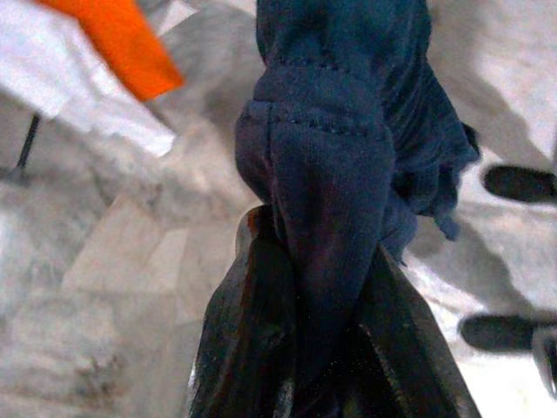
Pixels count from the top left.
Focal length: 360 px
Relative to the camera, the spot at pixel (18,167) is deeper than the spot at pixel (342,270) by 94 cm.
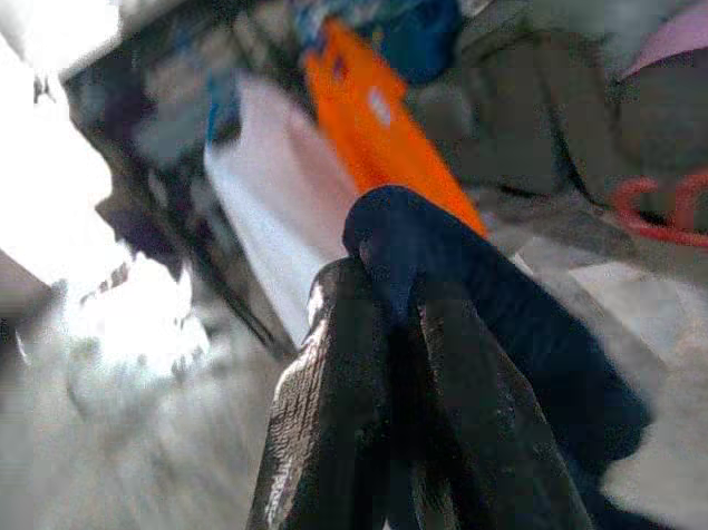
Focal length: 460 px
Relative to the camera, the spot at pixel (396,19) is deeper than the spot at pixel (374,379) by 103 cm.
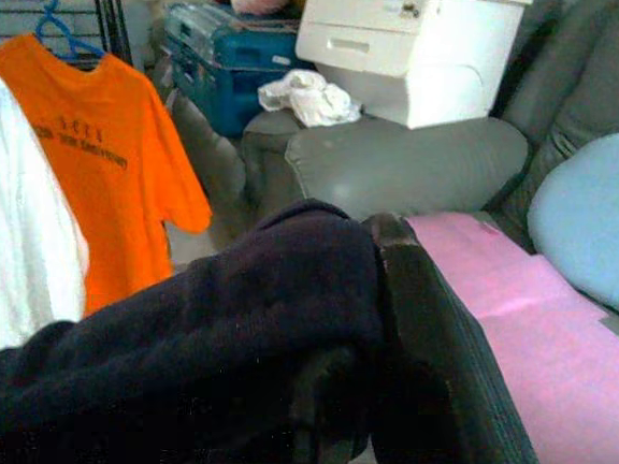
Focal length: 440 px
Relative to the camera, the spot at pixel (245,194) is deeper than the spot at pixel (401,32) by 30 cm.
